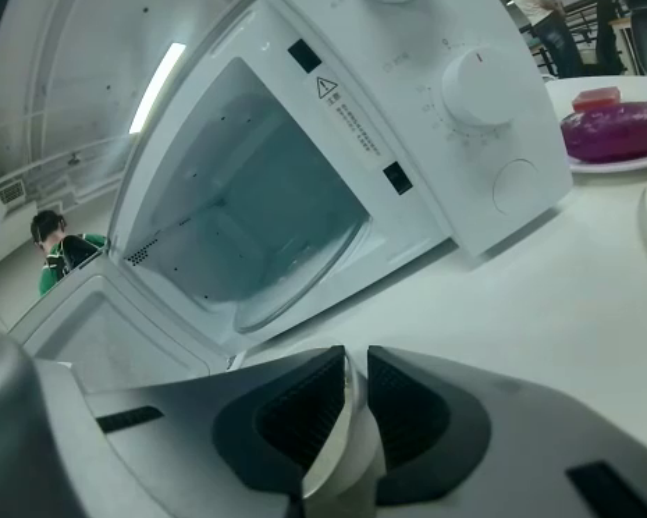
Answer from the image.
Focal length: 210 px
**Question:** Tell me how far into the scene the point at 189,127 sits, measured from the camera.
A. 7 cm
B. 4 cm
C. 2 cm
D. 14 cm
**Answer:** D

**Question:** i need the depth for the point at 319,275
A. 65 cm
B. 19 cm
C. 35 cm
**Answer:** B

**Question:** Say which is more distant from the camera: the point at 491,339 or the point at 242,138.
A. the point at 491,339
B. the point at 242,138
**Answer:** B

**Question:** Could you check if the point at 298,75 is closer to the camera than 8 cm?
A. No
B. Yes
**Answer:** A

**Question:** How far off is the point at 171,266 from whoever took this picture?
A. 52 cm
B. 93 cm
C. 166 cm
D. 29 cm
**Answer:** D

**Question:** Report the depth value at the point at 358,60.
A. 12 cm
B. 5 cm
C. 8 cm
**Answer:** C

**Question:** How far off is the point at 358,60 from the point at 319,275?
A. 16 cm
B. 26 cm
**Answer:** A

